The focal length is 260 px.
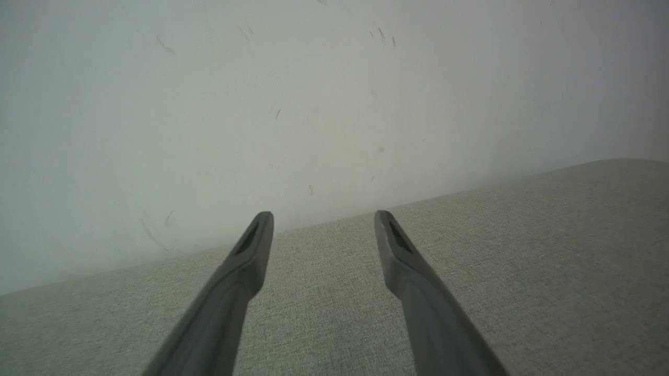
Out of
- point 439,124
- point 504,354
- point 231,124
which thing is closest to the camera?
point 504,354

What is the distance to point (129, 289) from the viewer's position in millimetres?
278

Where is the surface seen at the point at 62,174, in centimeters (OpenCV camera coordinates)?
(-34.9, -0.9, 31.2)

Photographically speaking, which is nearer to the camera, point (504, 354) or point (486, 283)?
point (504, 354)

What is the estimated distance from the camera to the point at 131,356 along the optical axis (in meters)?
0.19

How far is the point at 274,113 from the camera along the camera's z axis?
13.73 inches

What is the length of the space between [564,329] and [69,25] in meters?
0.51

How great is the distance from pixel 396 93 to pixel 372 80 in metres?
0.04

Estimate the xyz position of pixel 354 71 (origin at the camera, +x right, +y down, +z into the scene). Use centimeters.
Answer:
(2.9, -15.3, 35.4)

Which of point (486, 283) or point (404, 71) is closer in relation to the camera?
point (486, 283)

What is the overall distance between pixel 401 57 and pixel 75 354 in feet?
1.58

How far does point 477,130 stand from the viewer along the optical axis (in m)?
0.45

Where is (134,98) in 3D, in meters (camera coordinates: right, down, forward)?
(-0.240, -0.101, 0.301)

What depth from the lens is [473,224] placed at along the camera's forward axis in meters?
0.26

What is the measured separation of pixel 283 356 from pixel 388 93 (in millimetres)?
345

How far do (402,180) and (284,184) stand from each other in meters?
0.20

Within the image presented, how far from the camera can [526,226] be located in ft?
0.79

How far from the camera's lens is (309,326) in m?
0.19

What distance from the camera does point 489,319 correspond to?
0.16m

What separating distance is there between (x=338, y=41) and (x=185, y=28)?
0.599ft

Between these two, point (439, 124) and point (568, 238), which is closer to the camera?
point (568, 238)

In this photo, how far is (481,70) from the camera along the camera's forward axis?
0.40 m

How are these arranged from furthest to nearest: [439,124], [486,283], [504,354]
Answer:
[439,124], [486,283], [504,354]
